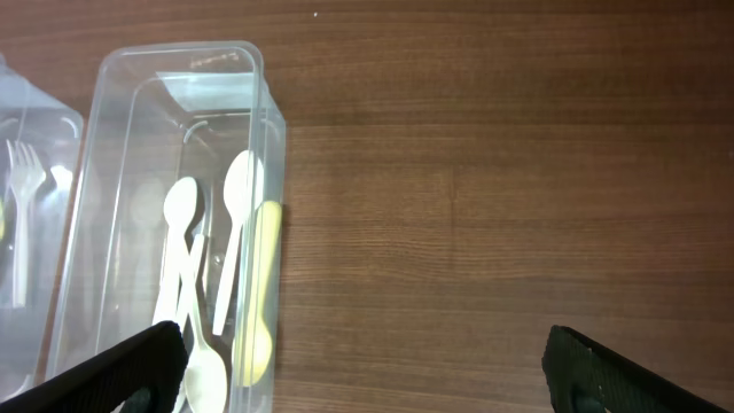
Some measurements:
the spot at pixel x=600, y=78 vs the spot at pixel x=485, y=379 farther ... the spot at pixel x=600, y=78
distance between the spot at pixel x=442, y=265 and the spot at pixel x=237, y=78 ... 0.242 m
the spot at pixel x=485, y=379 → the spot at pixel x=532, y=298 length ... 0.078 m
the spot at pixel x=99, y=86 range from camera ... 0.293 m
